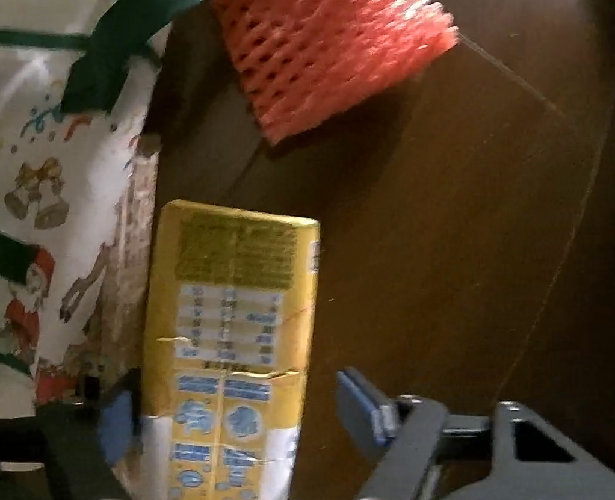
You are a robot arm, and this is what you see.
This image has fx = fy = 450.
depth check: the yellow rectangular drink carton at (230, 351) vs the spot at pixel (348, 150), which is farther
Answer:
The spot at pixel (348, 150)
depth check: the spot at pixel (590, 478) vs the spot at pixel (399, 275), which is farther
Answer:
The spot at pixel (399, 275)
depth check: the spot at pixel (357, 296) vs the spot at pixel (526, 479), which is farther
Answer:
The spot at pixel (357, 296)
depth check: the spot at pixel (405, 124) vs the spot at pixel (251, 445), which is farther
Answer:
The spot at pixel (405, 124)
